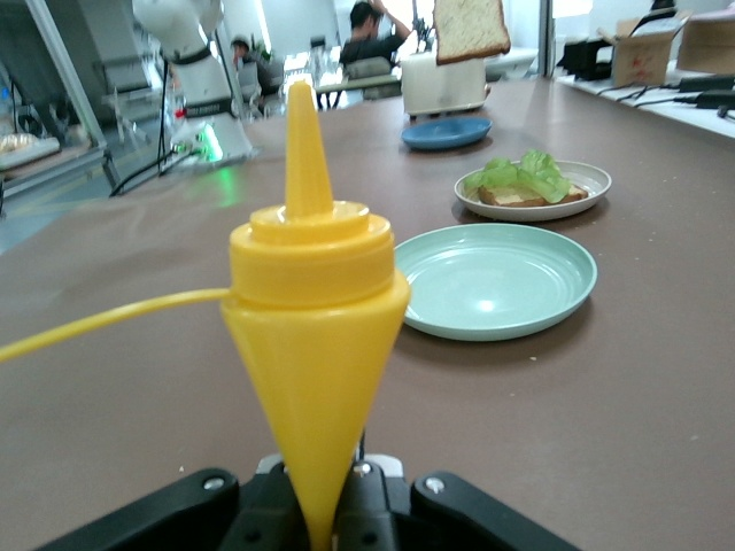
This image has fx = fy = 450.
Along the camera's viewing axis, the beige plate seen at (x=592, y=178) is 0.591 meters out.
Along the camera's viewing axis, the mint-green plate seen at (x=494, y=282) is 0.422 meters out.
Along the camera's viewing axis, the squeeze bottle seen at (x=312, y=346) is 0.097 meters out.
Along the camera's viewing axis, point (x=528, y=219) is 0.529 meters out.
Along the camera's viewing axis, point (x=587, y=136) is 0.840 meters out.
